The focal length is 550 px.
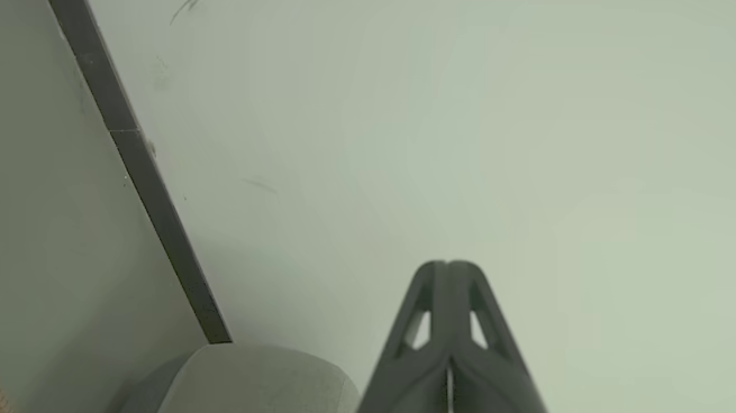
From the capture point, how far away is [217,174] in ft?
2.825

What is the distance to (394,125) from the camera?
72.5cm

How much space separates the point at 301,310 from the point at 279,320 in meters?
0.048

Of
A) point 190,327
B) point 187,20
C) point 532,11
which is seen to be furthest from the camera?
point 190,327

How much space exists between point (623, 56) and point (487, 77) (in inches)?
6.25

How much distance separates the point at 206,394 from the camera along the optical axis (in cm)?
81.7

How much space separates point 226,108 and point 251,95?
53mm

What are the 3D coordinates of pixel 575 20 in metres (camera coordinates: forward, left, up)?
(0.602, -0.235, 0.212)

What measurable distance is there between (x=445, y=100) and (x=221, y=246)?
1.476 ft

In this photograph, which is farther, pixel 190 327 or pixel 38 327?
pixel 190 327

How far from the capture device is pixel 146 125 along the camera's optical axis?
0.839 meters

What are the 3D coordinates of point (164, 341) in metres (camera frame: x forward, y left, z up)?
(1.040, 0.363, -0.247)

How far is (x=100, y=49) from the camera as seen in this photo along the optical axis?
0.812 meters

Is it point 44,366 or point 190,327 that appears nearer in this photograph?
point 44,366

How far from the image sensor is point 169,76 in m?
0.799

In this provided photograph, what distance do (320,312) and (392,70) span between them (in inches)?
18.04

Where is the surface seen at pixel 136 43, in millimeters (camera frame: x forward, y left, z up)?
(783, 300, 214)

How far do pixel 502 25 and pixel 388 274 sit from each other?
43.7cm

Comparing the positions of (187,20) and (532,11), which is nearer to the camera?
(532,11)

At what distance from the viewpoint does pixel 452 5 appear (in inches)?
25.43

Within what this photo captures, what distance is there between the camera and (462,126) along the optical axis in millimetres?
694

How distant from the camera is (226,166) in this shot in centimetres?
85.3

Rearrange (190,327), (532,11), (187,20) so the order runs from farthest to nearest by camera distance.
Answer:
(190,327)
(187,20)
(532,11)
